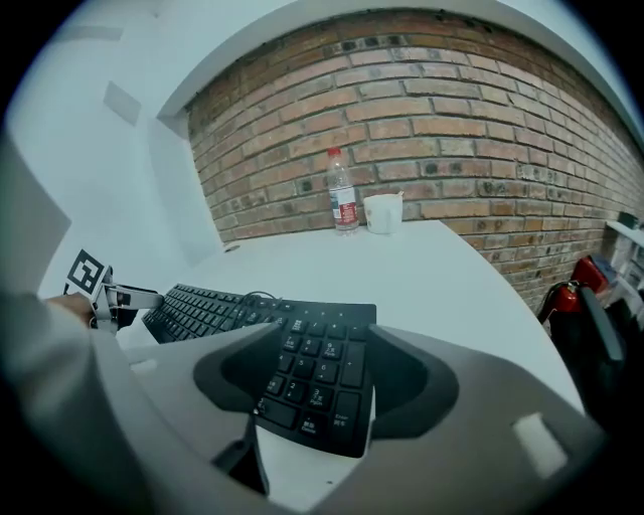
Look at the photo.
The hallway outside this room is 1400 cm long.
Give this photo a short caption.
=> Gripper over a desk with a keyboard
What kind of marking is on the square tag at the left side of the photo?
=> A black and white blocky, code-like pattern
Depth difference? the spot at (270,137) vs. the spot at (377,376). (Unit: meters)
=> by 0.328 meters
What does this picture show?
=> A wide-angle view past a gripper's two dark fingers shows a black keyboard on a white table, with a plastic bottle and a white cup near a brick wall.
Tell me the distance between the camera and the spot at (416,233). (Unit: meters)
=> The depth is 0.330 meters.
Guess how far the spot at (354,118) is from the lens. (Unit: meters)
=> I'd say 0.322 meters.
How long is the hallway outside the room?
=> 1400 cm
